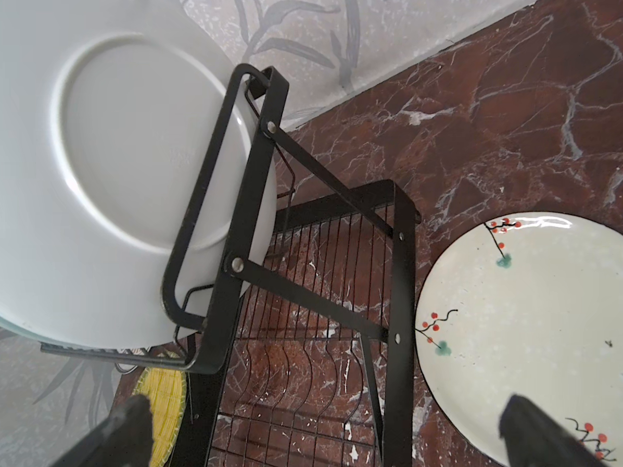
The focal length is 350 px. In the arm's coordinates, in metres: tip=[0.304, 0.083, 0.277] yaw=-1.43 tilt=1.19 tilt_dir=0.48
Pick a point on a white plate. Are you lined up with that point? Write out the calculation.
White plate: pixel (24, 138)
Going straight down, the gripper lands at: (549, 450)
Gap right in the picture: about -0.096 m
Gap up in the picture: about 0.091 m
Picture right, in the arm's axes = (cos(yaw), sin(yaw)) = (cos(-1.43), sin(-1.43)) = (0.140, -0.990)
Picture up, in the arm's axes = (-sin(yaw), cos(yaw)) = (0.990, 0.140)
Move = gap right * picture right + gap up * picture up = -0.096 * (0.140, -0.990) + 0.091 * (0.990, 0.140) = (0.077, 0.108) m
Goal = tip + move = (0.304, 0.083) + (0.077, 0.108) = (0.381, 0.191) m
Length of the move = sqrt(0.077^2 + 0.108^2) = 0.133 m
Lined up (within 0.02 m)? 0.133 >= 0.02, so no
